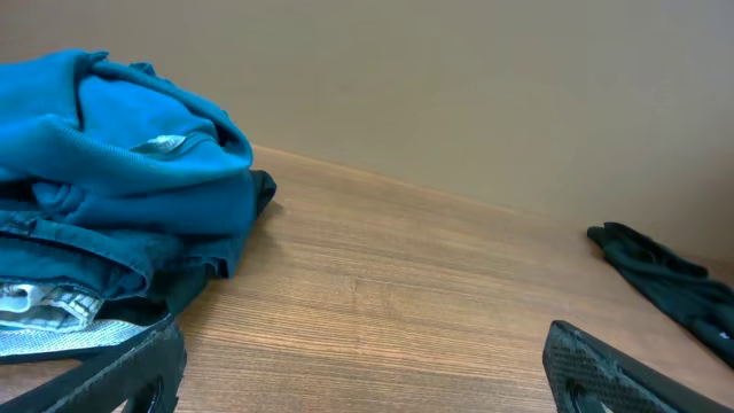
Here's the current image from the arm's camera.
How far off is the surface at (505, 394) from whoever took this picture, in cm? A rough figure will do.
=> 32 centimetres
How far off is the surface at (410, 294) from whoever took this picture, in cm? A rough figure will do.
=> 40 centimetres
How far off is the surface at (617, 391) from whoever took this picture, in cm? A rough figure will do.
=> 7 centimetres
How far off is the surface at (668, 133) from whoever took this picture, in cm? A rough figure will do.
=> 65 centimetres
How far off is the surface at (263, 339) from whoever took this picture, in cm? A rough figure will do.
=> 29 centimetres
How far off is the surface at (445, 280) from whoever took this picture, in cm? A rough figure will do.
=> 44 centimetres
